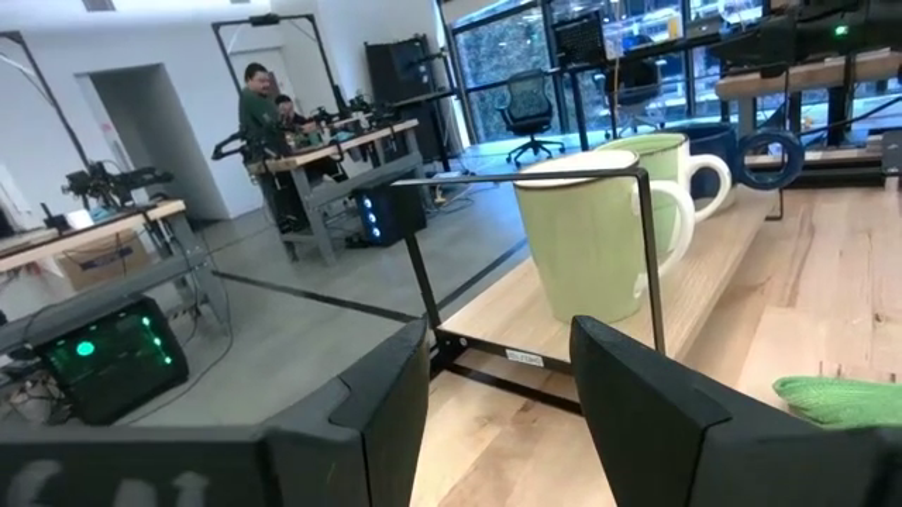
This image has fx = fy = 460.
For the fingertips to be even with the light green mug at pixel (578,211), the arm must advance twenty-one centimetres.
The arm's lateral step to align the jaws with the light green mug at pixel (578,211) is seven centimetres right.
